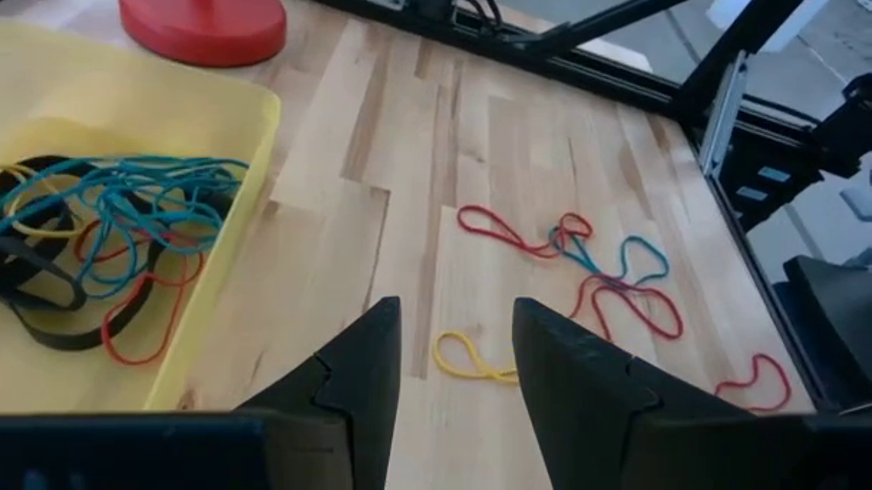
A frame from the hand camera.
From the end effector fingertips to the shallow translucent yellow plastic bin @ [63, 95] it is 358mm.
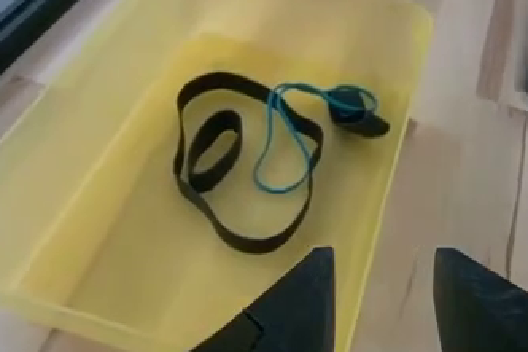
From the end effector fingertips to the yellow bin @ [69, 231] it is 244mm.
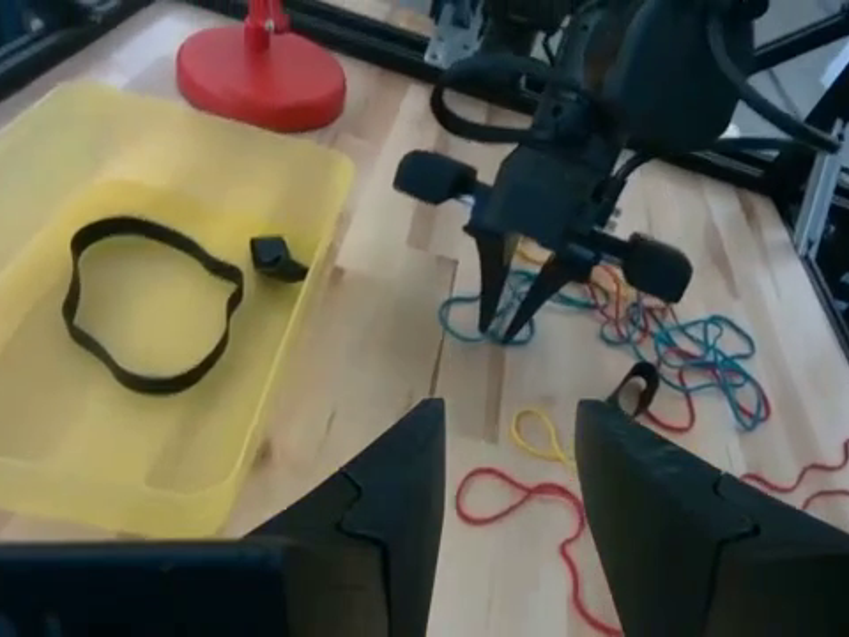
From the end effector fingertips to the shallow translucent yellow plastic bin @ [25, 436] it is 277mm.
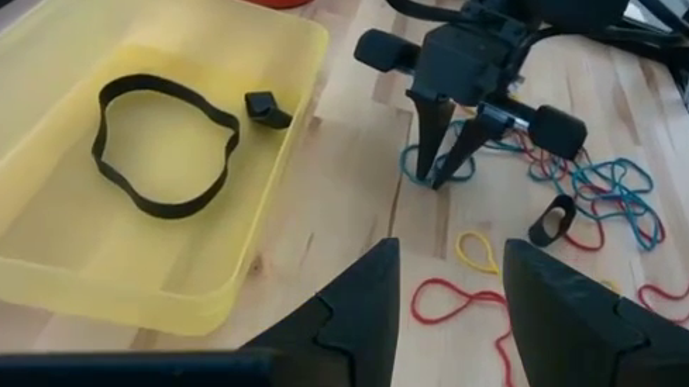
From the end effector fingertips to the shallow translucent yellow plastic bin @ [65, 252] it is 270mm.
